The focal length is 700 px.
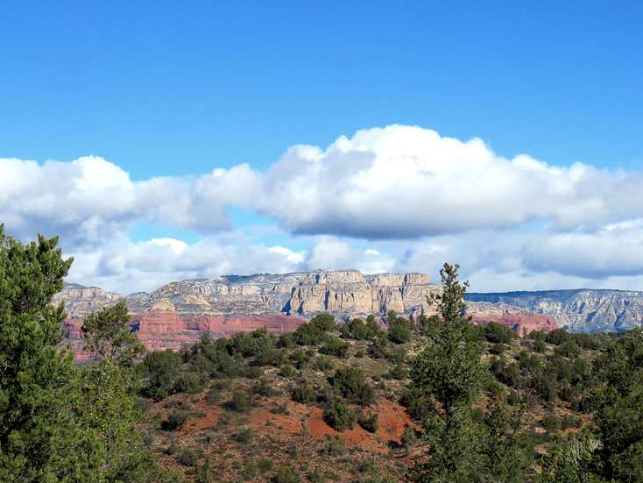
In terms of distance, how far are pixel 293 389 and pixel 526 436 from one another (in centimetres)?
1917

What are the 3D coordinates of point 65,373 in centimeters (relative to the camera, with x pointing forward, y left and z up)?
(1749, 635, -330)

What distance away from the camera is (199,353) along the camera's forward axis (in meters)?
62.7

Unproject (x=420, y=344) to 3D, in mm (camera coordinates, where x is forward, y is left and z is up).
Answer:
(32335, -4628, -4819)

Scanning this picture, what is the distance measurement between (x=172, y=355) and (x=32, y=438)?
4592cm

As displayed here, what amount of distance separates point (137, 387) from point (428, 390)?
1173cm

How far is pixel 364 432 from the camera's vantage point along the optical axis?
47848 millimetres

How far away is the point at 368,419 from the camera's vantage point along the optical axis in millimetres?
48699

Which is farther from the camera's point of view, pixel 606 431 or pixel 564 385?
pixel 564 385

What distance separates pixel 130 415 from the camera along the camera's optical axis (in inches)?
969

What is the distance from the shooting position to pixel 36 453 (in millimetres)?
16722

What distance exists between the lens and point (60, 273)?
61.8 ft

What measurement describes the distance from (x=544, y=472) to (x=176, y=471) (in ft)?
69.7

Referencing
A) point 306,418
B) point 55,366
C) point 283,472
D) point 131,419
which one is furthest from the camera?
point 306,418

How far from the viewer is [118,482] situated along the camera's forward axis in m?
17.4

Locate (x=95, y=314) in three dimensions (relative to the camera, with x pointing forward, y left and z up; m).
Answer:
(28.38, 9.10, -2.95)

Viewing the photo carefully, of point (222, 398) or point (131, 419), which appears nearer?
point (131, 419)

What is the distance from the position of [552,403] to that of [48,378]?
156 ft

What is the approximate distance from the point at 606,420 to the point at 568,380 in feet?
113

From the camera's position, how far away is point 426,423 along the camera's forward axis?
27528 mm

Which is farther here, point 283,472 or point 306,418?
point 306,418

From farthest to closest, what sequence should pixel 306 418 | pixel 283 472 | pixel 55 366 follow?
1. pixel 306 418
2. pixel 283 472
3. pixel 55 366

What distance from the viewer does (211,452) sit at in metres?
42.8
